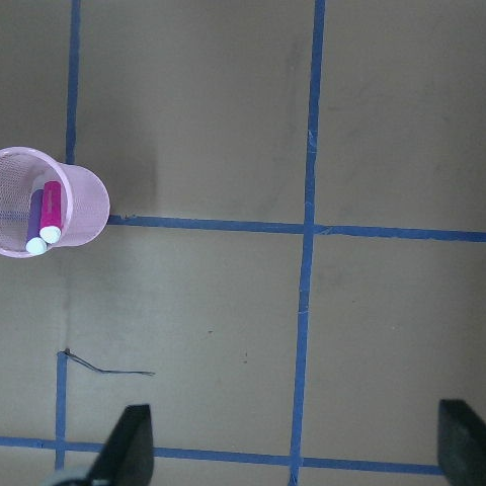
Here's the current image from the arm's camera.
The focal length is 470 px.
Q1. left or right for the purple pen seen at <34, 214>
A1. left

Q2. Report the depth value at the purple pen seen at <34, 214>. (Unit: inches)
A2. 15.5

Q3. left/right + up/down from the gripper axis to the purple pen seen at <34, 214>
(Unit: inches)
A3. left by 7.9 / up by 2.4

